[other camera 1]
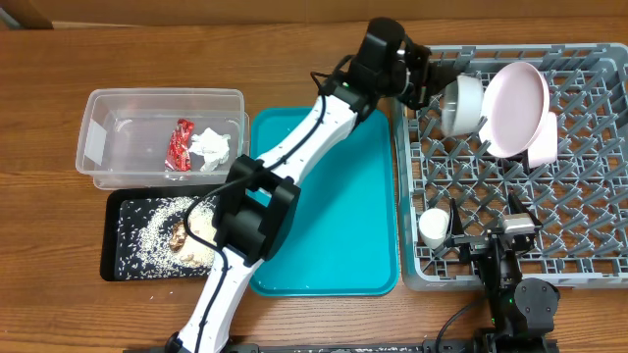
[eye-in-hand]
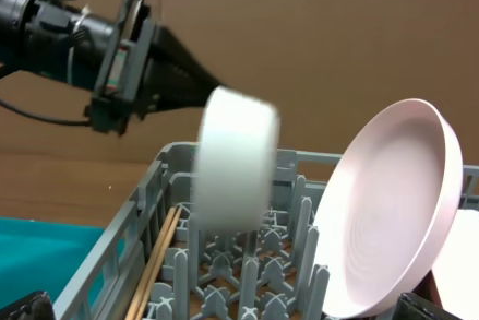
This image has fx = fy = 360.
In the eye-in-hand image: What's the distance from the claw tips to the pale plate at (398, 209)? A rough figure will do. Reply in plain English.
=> The distance separating the pale plate at (398, 209) from the fingertips is 22 cm.
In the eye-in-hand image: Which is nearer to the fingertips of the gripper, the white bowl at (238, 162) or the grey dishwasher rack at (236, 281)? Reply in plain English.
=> From the fingertips, the nearer of the white bowl at (238, 162) and the grey dishwasher rack at (236, 281) is the white bowl.
